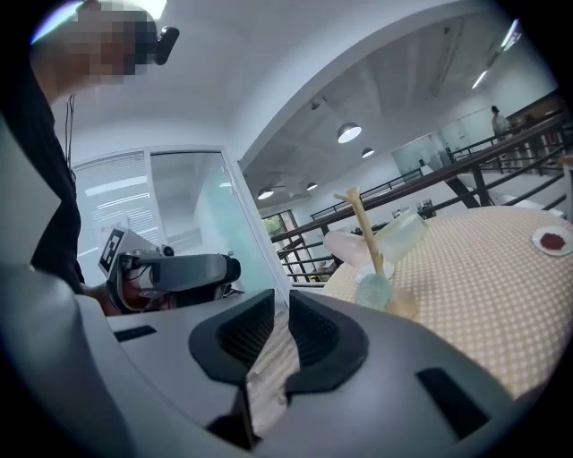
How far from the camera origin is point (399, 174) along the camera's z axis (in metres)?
4.540

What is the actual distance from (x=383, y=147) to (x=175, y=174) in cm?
689.9

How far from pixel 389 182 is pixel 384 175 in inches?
14.73

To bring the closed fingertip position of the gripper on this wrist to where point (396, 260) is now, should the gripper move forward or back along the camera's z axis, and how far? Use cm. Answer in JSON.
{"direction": "forward", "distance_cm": 11.5}

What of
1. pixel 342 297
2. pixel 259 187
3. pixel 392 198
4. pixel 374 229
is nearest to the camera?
pixel 342 297

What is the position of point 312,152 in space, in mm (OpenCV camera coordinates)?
(1146, -3013, 5072)

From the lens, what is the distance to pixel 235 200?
5.489ft

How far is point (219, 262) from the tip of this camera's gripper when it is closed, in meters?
0.051

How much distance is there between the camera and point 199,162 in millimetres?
1455

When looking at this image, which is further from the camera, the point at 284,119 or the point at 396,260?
the point at 284,119

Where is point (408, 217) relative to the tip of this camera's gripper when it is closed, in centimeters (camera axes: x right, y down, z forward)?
(23.8, -6.9, 9.1)

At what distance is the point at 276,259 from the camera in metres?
1.668

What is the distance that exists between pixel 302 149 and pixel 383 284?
534.2 centimetres

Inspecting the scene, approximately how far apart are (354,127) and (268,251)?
8.482 ft

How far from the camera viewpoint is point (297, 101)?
1.066 metres

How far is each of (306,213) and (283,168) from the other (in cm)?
321.7

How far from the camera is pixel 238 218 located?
5.627 feet

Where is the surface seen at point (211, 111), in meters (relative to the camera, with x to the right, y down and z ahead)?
(-1.142, -1.822, 1.606)

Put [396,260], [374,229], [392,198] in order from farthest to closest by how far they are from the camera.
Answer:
[374,229] > [392,198] > [396,260]

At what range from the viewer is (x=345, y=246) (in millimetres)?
319

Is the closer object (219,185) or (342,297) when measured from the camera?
(342,297)

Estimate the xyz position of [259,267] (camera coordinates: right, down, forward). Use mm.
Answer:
(-332, 561, 1758)

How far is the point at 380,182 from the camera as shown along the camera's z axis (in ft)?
16.997

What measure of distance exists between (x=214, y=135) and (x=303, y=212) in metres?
6.634

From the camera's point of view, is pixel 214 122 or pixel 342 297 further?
pixel 214 122

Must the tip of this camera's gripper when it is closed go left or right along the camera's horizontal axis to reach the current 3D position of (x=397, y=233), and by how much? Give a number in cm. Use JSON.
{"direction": "right", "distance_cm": 22.1}

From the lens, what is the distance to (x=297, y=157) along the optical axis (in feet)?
16.764
